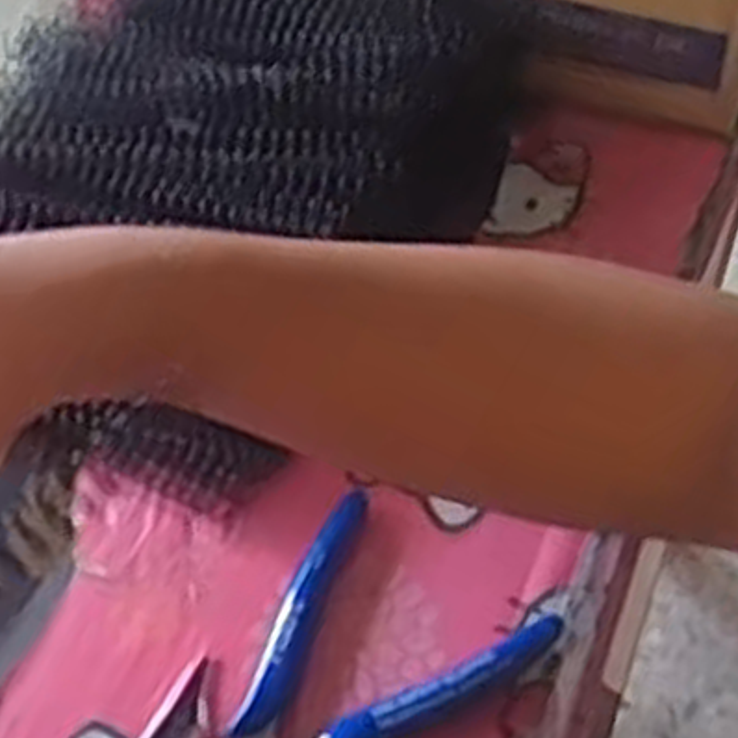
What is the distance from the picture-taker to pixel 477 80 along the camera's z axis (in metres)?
0.666

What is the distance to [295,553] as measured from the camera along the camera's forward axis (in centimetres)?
50.6

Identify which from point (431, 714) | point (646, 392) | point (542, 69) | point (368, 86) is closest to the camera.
point (646, 392)

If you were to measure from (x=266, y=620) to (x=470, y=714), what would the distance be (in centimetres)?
7.6

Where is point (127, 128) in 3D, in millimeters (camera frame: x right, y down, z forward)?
(-92, -92, 569)

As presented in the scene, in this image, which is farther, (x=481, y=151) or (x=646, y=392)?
(x=481, y=151)

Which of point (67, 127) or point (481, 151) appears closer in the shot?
point (67, 127)

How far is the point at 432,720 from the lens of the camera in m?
0.458

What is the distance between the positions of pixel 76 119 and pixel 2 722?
22.6cm

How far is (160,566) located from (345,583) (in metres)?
0.064

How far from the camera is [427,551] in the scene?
0.506 meters

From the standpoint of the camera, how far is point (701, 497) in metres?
0.405

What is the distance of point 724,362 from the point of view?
0.394m

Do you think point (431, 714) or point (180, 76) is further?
point (180, 76)

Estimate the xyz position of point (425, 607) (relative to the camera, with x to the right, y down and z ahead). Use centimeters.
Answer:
(1.9, 7.9, 49.7)

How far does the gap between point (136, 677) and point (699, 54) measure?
1.144 feet

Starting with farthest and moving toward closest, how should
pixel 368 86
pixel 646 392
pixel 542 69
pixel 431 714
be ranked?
pixel 542 69, pixel 368 86, pixel 431 714, pixel 646 392

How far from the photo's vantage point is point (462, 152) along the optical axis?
687 millimetres

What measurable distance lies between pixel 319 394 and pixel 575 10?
12.91 inches

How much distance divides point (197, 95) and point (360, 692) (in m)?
0.236

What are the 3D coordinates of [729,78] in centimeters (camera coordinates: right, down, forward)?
(15.8, -12.7, 63.3)

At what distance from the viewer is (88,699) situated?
1.564 feet

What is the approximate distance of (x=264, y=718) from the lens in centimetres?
46.2
